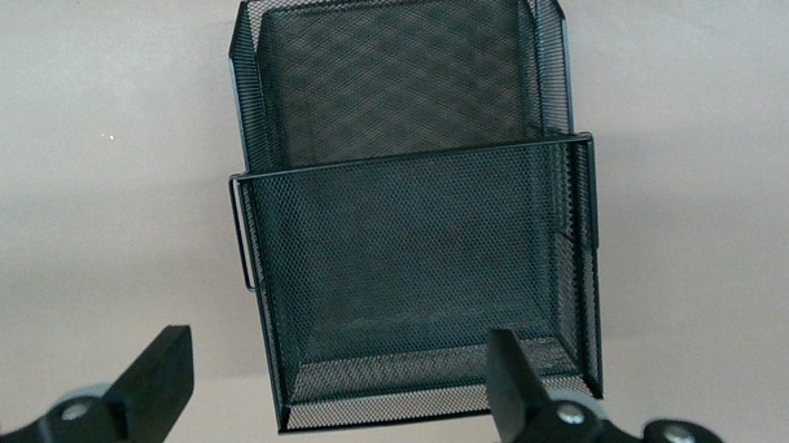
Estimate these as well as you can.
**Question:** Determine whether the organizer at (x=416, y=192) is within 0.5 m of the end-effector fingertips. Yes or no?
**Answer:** Yes

